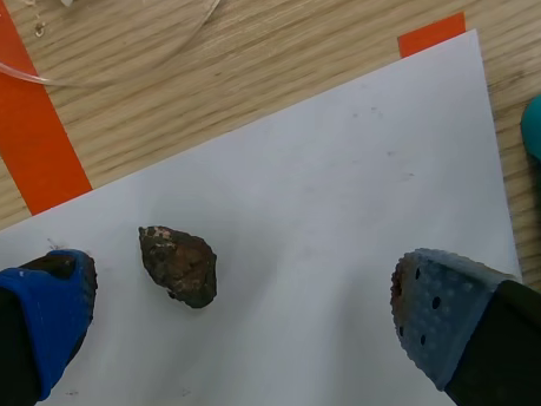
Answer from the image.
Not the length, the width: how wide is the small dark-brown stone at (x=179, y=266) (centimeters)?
I'd estimate 2.0 centimeters.

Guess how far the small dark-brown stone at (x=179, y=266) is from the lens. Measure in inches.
4.9 inches or so.

